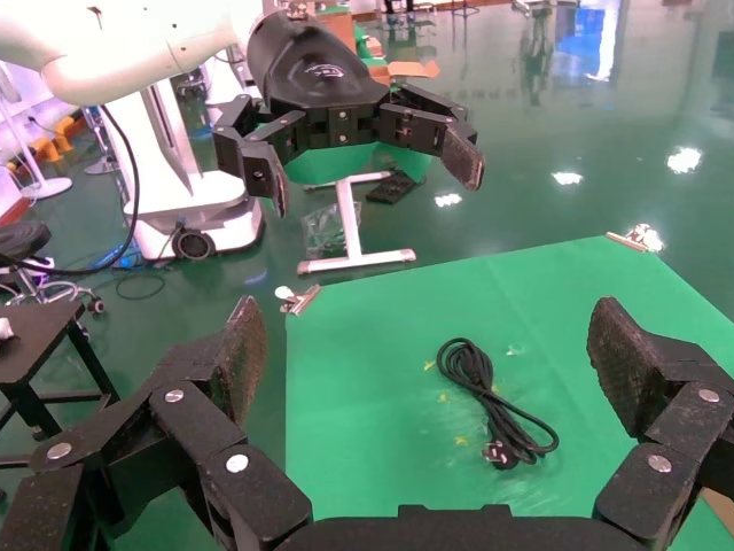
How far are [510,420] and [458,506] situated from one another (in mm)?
108

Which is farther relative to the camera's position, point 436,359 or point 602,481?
point 436,359

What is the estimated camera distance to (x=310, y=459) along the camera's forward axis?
1.793 ft

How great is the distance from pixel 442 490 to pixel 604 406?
0.725 ft

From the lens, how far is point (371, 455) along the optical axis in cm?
54.3

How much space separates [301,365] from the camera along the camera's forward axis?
677mm

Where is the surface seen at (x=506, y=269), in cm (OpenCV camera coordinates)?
(23.3, -1.0, 82.3)

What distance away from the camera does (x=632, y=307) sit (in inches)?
27.90

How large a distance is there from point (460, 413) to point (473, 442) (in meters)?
0.042

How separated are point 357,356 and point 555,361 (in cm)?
26.1

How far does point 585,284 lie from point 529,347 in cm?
18.7

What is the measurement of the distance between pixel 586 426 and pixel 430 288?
1.067 feet

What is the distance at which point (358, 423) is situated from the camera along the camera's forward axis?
1.907ft

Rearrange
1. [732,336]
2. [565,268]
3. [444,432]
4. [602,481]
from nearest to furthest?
[602,481]
[444,432]
[732,336]
[565,268]

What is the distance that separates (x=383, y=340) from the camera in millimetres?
701

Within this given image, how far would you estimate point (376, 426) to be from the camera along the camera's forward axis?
57.4 centimetres

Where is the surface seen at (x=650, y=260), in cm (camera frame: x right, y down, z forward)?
(47.5, -2.6, 81.0)

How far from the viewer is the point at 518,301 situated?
29.39 inches

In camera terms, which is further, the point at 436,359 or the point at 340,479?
the point at 436,359

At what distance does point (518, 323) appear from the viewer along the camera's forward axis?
70.5 cm

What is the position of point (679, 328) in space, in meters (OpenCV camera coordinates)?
(0.429, 0.073, 0.661)

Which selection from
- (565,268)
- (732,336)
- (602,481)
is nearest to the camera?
(602,481)

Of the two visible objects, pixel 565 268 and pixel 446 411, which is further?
pixel 565 268
